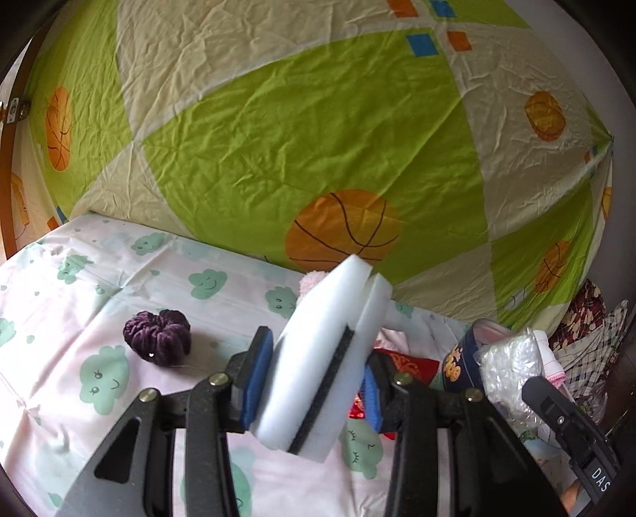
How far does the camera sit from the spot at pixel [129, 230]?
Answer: Maybe 299 mm.
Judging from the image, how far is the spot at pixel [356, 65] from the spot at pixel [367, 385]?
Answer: roughly 308 mm
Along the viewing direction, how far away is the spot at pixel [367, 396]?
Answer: Roughly 84 mm.
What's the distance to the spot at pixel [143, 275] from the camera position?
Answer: Approximately 239 mm.
